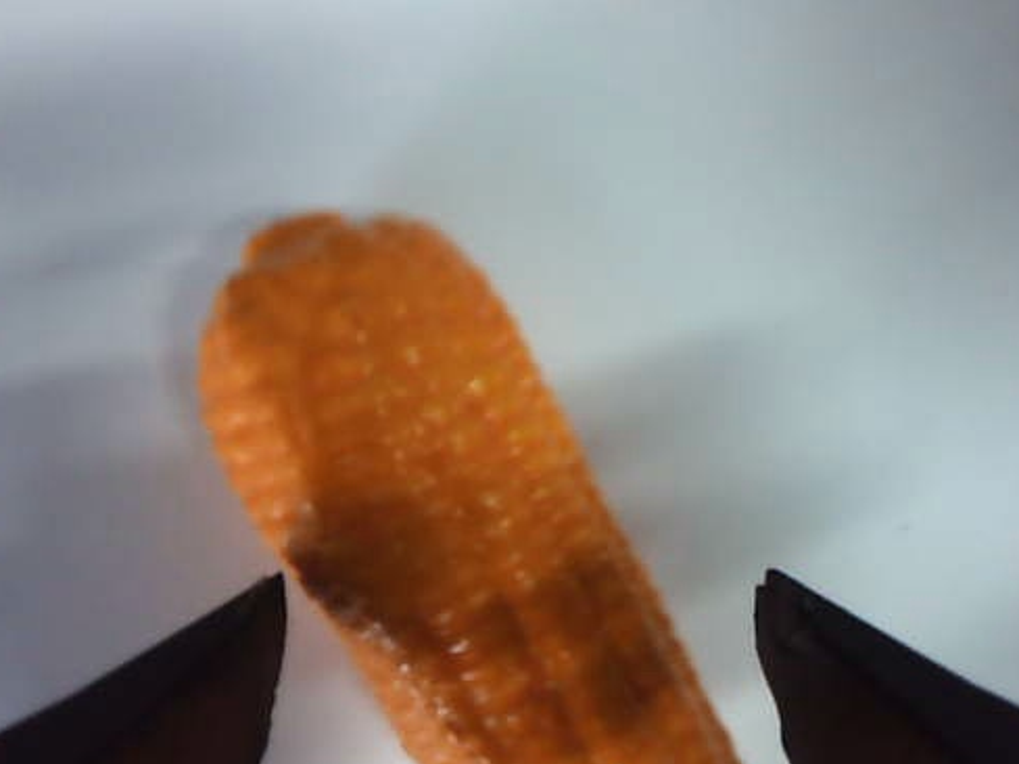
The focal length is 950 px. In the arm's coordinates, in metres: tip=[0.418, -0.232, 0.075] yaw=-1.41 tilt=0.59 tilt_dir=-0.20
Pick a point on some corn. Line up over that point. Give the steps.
Corn: pixel (468, 583)
Going straight down, the gripper lands at: (521, 606)
Error right in the image: about -0.008 m
Error up in the image: about 0.003 m
Image right, in the arm's axes = (cos(yaw), sin(yaw)) = (cos(-1.41), sin(-1.41)) = (0.160, -0.987)
Image up, in the arm's axes = (-sin(yaw), cos(yaw)) = (0.987, 0.160)
Move = error right * image right + error up * image up = -0.008 * (0.160, -0.987) + 0.003 * (0.987, 0.160) = (0.002, 0.008) m
New position = tip + move = (0.418, -0.232) + (0.002, 0.008) = (0.420, -0.224) m
Distance to move = sqrt(0.002^2 + 0.008^2) = 0.008 m
Lined up before moving (within 0.02 m)? 0.008 < 0.02, so yes
